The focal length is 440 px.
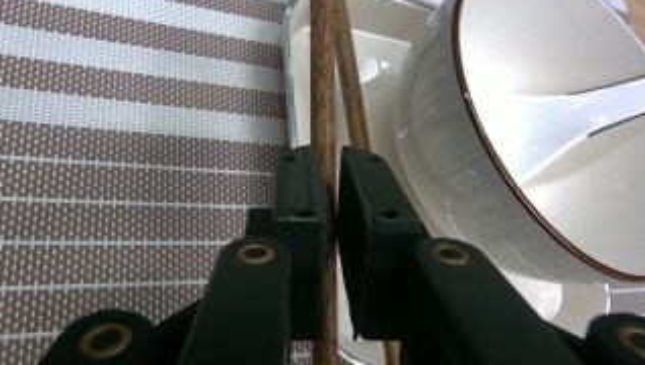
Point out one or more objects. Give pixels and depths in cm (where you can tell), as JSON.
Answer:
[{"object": "white square plate", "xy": [303, 39]}, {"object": "brown wooden chopstick", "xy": [321, 57]}, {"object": "white bowl", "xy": [593, 185], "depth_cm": 19.6}]

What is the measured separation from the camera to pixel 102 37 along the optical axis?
147 millimetres

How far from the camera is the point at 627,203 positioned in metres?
0.18

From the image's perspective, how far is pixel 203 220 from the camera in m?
0.15

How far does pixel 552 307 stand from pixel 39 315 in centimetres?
20.3

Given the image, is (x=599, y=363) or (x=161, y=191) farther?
(x=161, y=191)

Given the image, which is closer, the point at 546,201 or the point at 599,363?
the point at 599,363

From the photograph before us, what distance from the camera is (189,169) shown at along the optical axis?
0.487 ft

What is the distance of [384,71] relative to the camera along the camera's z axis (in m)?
0.20

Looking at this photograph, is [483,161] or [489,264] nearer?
[489,264]

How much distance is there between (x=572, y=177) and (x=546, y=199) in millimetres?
15

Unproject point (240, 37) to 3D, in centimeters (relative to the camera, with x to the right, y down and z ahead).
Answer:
(-3.3, -5.8, 17.4)

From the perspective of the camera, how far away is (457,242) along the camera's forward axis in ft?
0.26

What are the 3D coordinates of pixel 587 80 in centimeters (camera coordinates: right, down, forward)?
(10.9, -4.3, 19.0)

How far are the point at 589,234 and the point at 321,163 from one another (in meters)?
0.13

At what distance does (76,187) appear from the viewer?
13.0 centimetres

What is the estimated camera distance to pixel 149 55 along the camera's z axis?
0.15 m

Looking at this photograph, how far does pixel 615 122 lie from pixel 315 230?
150mm
